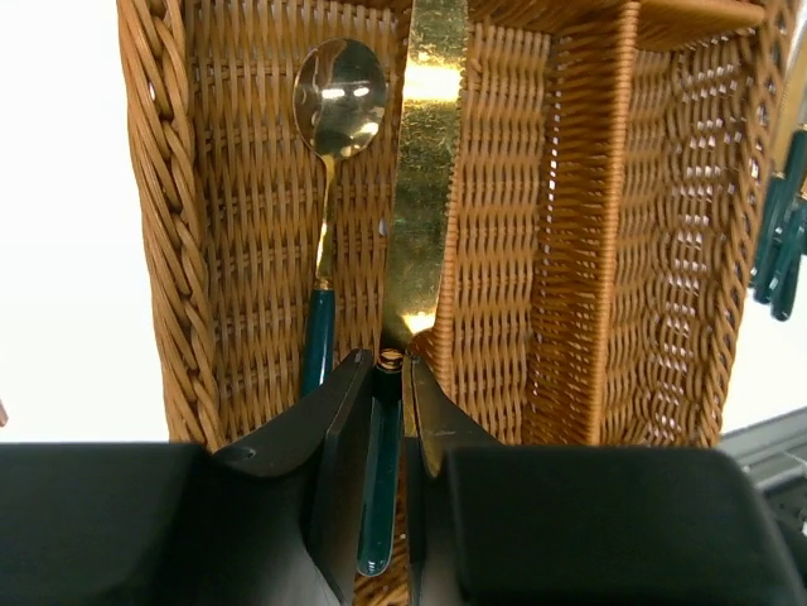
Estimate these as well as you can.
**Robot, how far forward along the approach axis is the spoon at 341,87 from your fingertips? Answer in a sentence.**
The spoon at 341,87 is 4.2 in ahead.

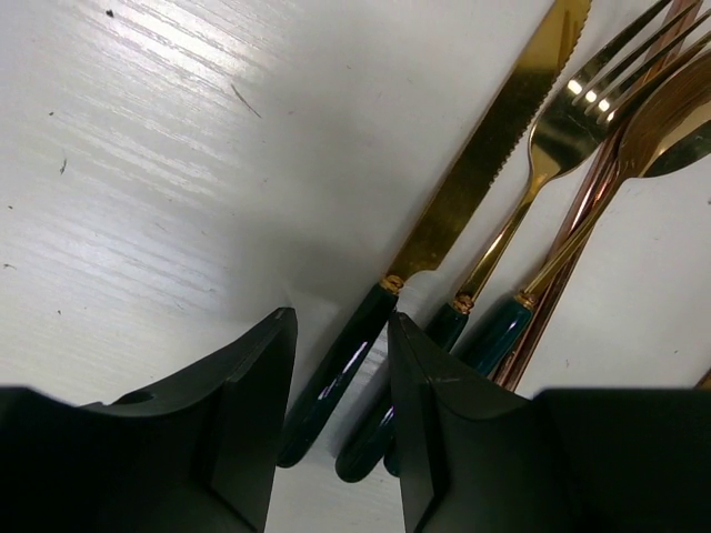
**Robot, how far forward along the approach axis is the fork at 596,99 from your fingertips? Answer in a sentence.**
The fork at 596,99 is 1.8 in ahead.

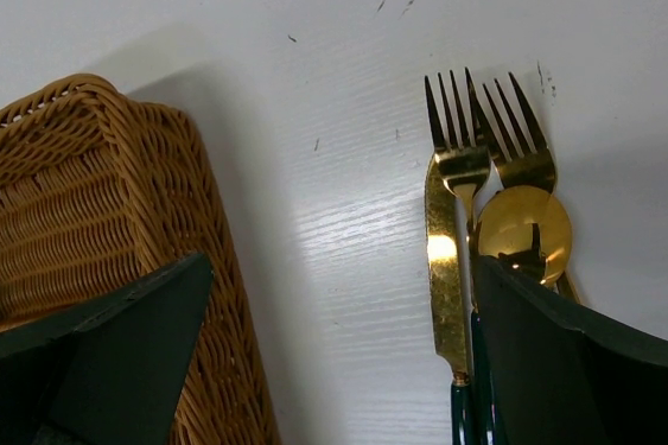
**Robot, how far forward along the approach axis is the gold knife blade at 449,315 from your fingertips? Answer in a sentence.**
The gold knife blade at 449,315 is 0.9 in ahead.

